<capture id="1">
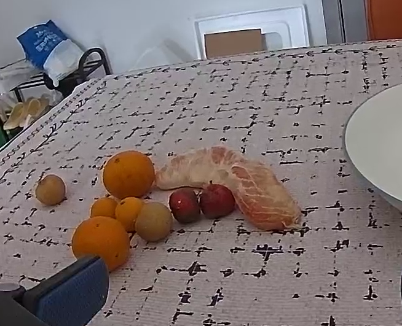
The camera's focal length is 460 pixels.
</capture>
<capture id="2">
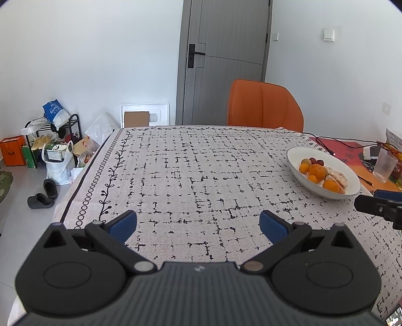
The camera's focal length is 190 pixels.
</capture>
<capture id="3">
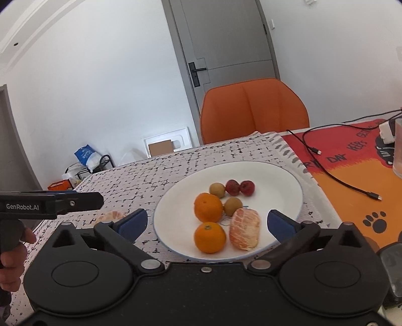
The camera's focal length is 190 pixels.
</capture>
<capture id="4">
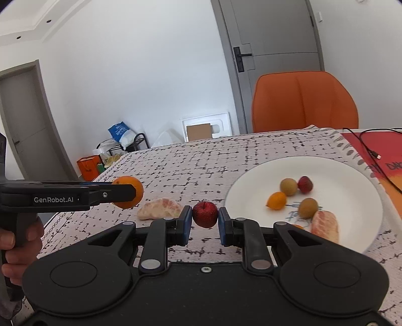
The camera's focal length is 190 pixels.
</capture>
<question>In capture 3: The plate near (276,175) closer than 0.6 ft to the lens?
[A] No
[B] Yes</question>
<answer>A</answer>
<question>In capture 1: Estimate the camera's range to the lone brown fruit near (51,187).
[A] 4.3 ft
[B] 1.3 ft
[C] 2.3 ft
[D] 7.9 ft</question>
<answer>B</answer>
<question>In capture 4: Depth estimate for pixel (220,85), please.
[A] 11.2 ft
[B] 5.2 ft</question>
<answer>B</answer>
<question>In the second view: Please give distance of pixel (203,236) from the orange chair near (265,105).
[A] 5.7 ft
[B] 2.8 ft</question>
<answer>B</answer>
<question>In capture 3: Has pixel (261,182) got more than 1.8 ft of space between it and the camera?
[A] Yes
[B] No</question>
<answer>B</answer>
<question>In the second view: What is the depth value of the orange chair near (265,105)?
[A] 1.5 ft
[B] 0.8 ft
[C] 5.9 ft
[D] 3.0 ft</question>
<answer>D</answer>
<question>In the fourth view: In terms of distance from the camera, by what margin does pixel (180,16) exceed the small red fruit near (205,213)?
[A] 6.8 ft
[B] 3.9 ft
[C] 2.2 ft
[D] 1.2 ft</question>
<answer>B</answer>
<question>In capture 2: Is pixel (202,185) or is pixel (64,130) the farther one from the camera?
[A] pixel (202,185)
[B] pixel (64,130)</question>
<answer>B</answer>
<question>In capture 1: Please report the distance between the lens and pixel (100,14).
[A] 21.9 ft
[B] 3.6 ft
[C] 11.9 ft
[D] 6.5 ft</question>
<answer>D</answer>
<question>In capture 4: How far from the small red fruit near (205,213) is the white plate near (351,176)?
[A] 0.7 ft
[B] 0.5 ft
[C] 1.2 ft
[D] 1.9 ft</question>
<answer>A</answer>
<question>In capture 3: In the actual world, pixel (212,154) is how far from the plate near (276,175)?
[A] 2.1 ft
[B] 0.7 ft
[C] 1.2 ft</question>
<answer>B</answer>
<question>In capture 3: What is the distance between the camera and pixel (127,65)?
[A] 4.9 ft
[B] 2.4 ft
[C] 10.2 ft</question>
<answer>A</answer>
